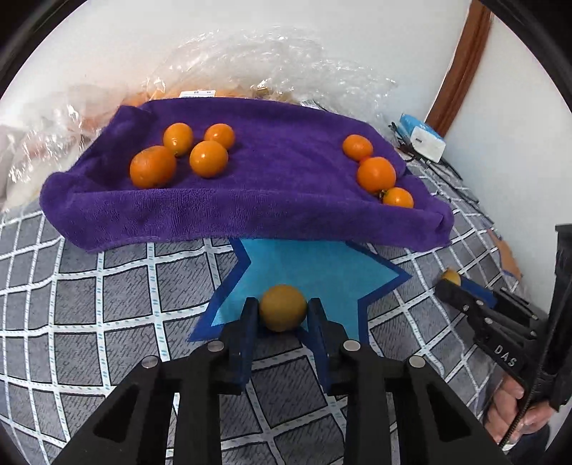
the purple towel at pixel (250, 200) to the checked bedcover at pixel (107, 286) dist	11 cm
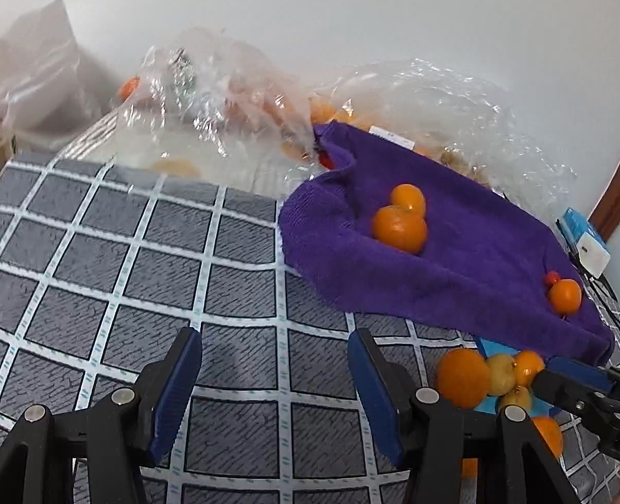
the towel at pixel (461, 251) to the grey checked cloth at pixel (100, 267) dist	28 cm
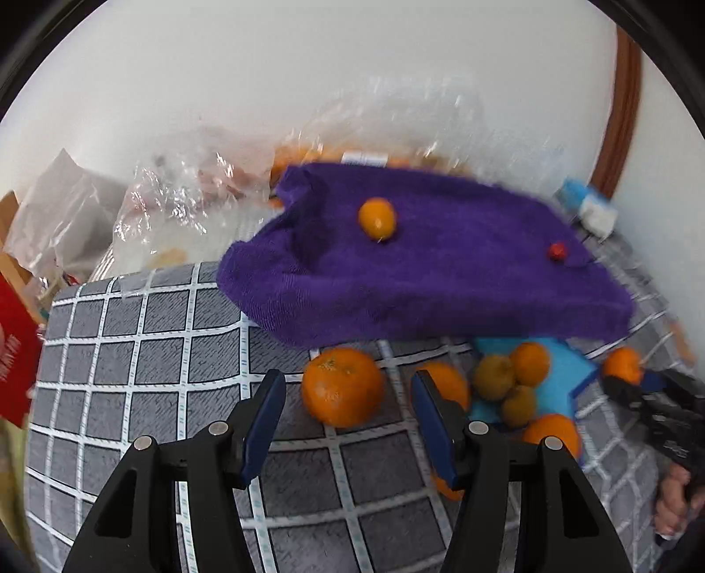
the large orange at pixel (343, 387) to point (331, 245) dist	14 cm
